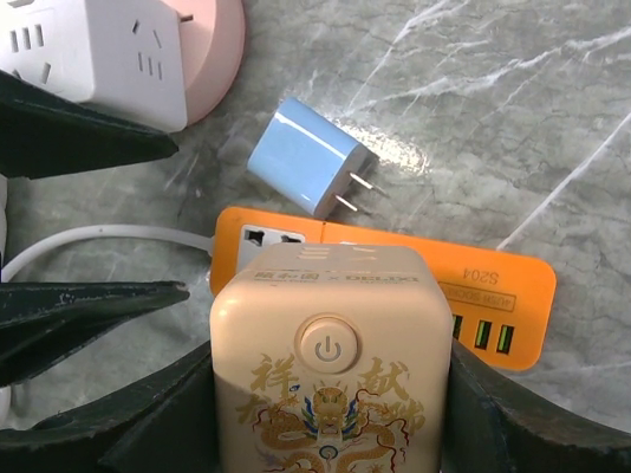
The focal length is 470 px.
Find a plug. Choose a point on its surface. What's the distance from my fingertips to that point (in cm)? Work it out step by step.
Where the fingertips would meet: pixel (334, 339), depth ≈ 14.9 cm
Plug: pixel (332, 368), depth ≈ 10.5 cm
Forward = object depth - fingertip depth = 10.5 - 14.9 = -4.4 cm
Right of the fingertips ≈ 0.1 cm
Down from the fingertips ≈ 0.1 cm
Distance = √(forward² + right² + down²) = √((-4.4)² + 0.1² + 0.1²) = 4.4 cm
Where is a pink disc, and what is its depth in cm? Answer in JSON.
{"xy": [220, 47], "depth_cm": 22.8}
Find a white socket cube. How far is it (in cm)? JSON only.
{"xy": [95, 53], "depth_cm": 17.4}
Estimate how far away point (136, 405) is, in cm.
8.6
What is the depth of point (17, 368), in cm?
17.8
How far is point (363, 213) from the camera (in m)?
0.24
